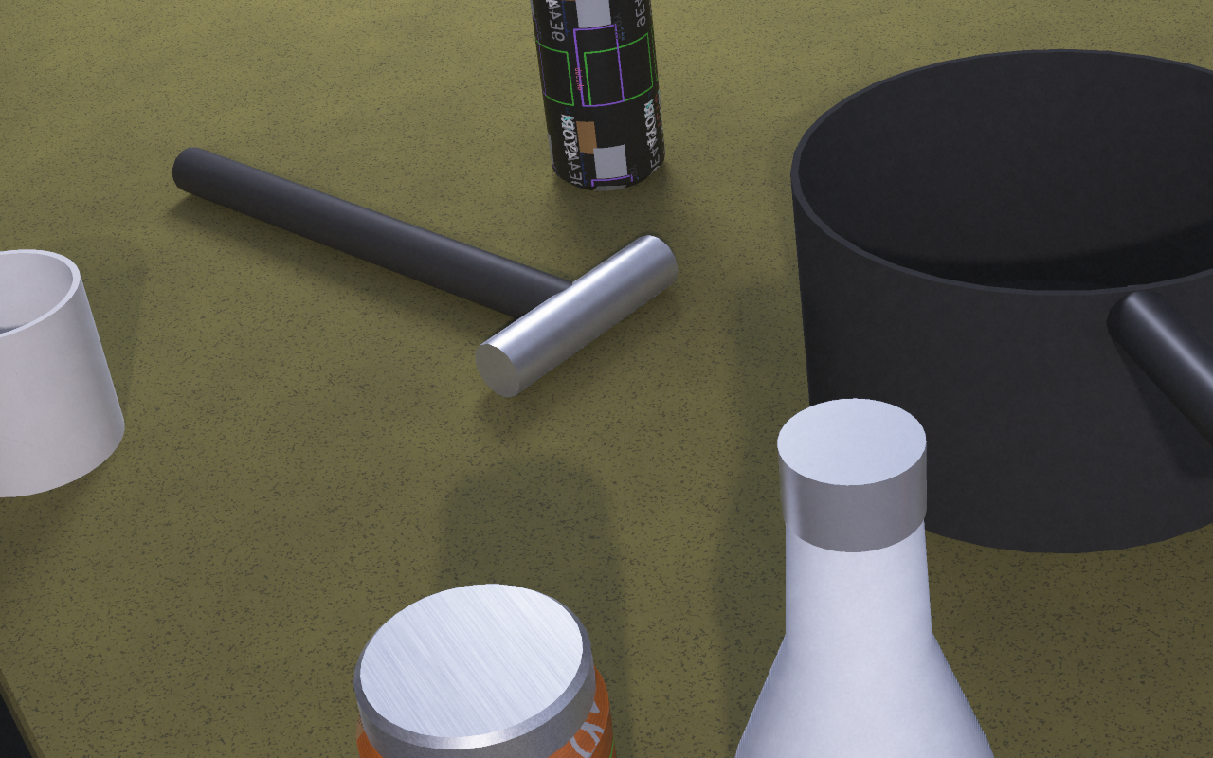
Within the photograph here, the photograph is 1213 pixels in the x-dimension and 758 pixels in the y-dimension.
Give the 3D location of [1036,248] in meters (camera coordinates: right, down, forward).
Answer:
(0.194, -0.059, 0.841)

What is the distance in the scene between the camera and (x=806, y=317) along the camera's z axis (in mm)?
736

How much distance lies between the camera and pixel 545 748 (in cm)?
45.3

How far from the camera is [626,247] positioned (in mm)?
870

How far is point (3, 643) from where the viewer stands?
71.6 cm

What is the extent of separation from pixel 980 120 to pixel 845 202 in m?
0.073

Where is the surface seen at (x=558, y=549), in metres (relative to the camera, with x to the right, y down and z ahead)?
(-0.019, 0.067, 0.729)

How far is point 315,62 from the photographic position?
1.153 metres

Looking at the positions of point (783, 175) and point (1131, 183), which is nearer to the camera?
point (1131, 183)

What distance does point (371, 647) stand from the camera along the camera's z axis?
476mm

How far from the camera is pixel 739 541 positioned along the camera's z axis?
2.367 ft

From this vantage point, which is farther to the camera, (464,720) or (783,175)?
(783,175)

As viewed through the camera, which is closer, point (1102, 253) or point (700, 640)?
point (700, 640)

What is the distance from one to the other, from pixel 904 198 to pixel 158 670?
37.2cm

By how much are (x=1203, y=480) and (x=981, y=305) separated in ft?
0.390

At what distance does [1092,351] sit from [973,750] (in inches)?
10.28

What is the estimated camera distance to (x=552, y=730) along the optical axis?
17.82 inches
